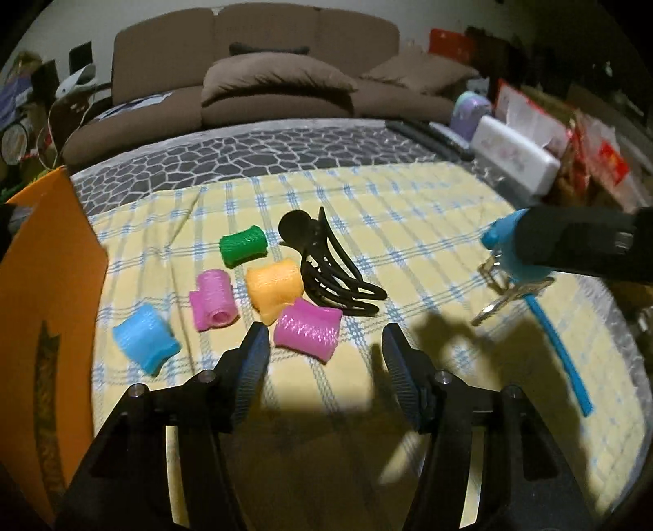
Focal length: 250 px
**Suppose the picture is mirrored top-to-bottom. Is the blue roller at column 144, row 341 then to the right or left of the orange roller at column 274, row 288?
(A) left
(B) right**
A

**Imagine a barrier running down the right edge of the frame. Which would be nearer to it sideways, the blue roller at column 144, row 341 or the orange roller at column 274, row 288?
(A) the orange roller
(B) the blue roller**
A

**If someone denied that the blue roller at column 144, row 341 is nearer the camera than the green roller at column 243, row 246, would they be wrong or right?
(A) wrong
(B) right**
A

